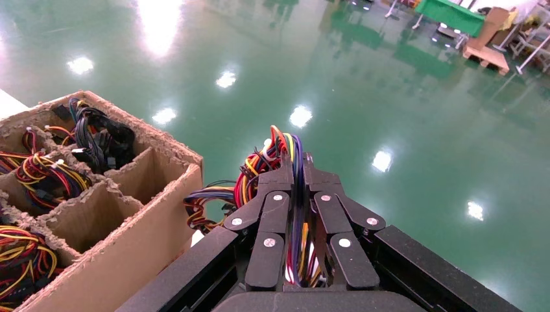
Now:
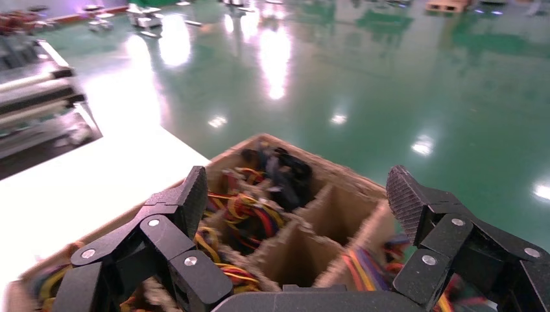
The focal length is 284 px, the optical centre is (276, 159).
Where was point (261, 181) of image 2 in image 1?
[73, 141]
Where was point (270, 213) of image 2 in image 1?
[70, 174]
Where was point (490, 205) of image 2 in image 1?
[334, 172]
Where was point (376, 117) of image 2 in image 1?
[255, 85]
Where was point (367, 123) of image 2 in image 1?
[246, 90]
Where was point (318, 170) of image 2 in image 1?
[139, 134]
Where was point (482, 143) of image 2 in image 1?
[337, 120]
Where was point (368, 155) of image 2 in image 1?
[242, 121]
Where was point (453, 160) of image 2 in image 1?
[314, 133]
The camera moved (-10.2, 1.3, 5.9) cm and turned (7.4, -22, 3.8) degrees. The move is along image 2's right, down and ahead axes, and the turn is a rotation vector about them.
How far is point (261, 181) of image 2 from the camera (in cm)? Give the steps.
Same point in image 1: (73, 141)
Lens distortion: small
Corrected for the turn = (73, 141) rotated by (-7.4, 22, -3.8) degrees = (208, 186)
Disparity in x = 208 - 261 = -53 px
Pixels from centre = 208 - 276 = -68 px
Depth = (focal length · move right - pixels from centre · move ahead) / disparity = (284 · (-10.2) - (-68) · 5.9) / (-53) = (-2896.8 - (-401.2)) / (-53) = -2495.6 / (-53) = 47.1 cm
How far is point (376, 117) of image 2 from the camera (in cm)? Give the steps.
Same point in image 1: (255, 85)
Lens distortion: small
Corrected for the turn = (255, 85) rotated by (-7.4, 22, -3.8) degrees = (362, 119)
Disparity in x = 362 - 376 = -14 px
Pixels from centre = 362 - 276 = 86 px
Depth = (focal length · move right - pixels from centre · move ahead) / disparity = (284 · (-10.2) - 86 · 5.9) / (-14) = (-2896.8 - 507.4) / (-14) = -3404.2 / (-14) = 243.2 cm
